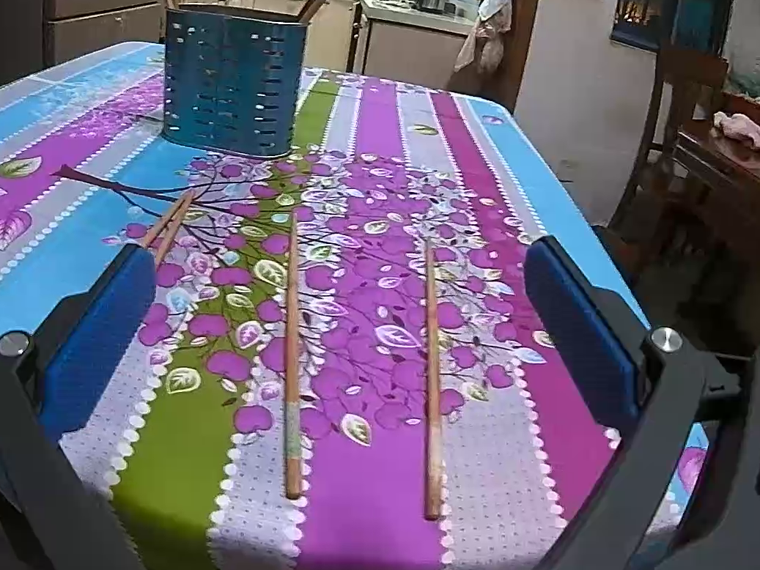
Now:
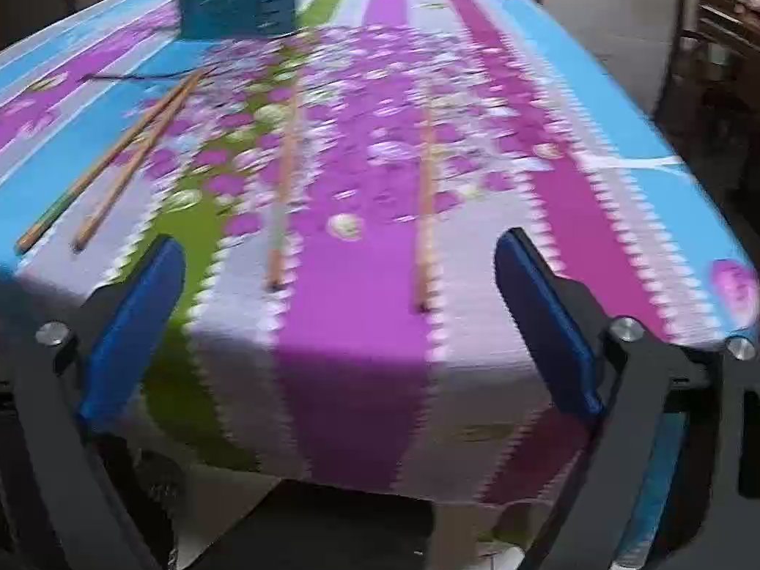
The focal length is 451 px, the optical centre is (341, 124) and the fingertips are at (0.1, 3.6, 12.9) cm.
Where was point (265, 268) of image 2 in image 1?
[281, 474]
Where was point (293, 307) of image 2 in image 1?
[311, 515]
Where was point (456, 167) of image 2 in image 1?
[458, 359]
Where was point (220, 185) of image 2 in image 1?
[223, 366]
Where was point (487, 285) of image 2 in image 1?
[487, 492]
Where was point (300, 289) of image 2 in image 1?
[315, 496]
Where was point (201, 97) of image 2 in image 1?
[192, 233]
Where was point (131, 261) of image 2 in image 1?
[136, 452]
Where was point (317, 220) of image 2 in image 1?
[327, 419]
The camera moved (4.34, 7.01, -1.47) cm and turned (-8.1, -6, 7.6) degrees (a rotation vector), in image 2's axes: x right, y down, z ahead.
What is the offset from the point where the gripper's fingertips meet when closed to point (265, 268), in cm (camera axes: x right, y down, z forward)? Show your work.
Match in image 1: (281, 474)
Lens distortion: too large to triangulate
Depth by eye ≈ 19.2 cm
Right of the camera ≈ -3.4 cm
Down from the camera ≈ 6.5 cm
From the fingertips = (right, down, depth) - fingertips = (-3.4, 6.5, 19.2) - (0.1, 3.6, 12.9) = (-3.5, 2.9, 6.3) cm
Between the fingers? no
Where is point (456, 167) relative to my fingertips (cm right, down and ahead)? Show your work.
Match in image 1: (458, 359)
Lens distortion: too large to triangulate
Depth by eye ≈ 26.0 cm
Right of the camera ≈ 6.8 cm
Down from the camera ≈ 2.5 cm
From the fingertips = (right, down, depth) - fingertips = (6.8, 2.5, 26.0) - (0.1, 3.6, 12.9) = (6.7, -1.1, 13.1) cm
Between the fingers? no
